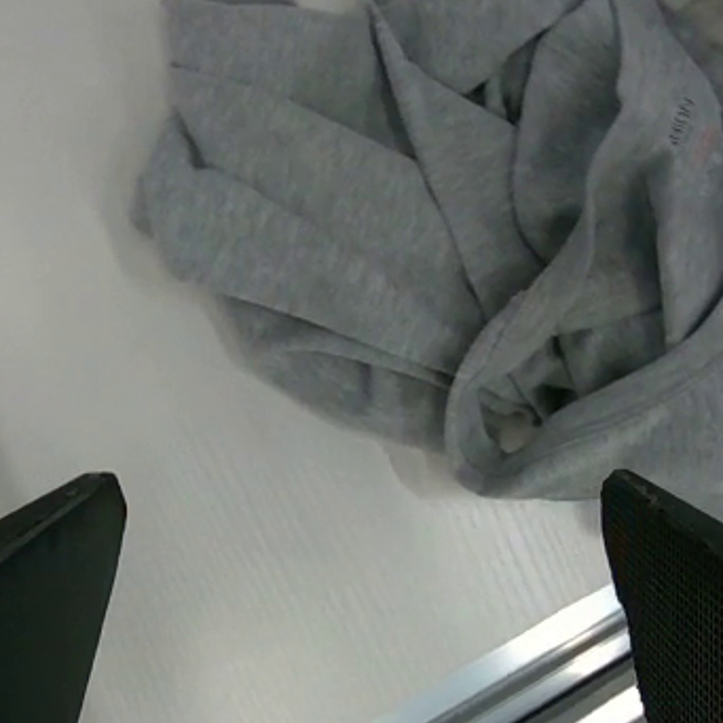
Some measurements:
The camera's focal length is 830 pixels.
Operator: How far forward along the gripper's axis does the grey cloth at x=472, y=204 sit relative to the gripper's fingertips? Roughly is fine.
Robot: Roughly 17 centimetres ahead of the tips.
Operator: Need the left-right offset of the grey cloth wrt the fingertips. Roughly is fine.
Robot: That's 4 centimetres to the right.
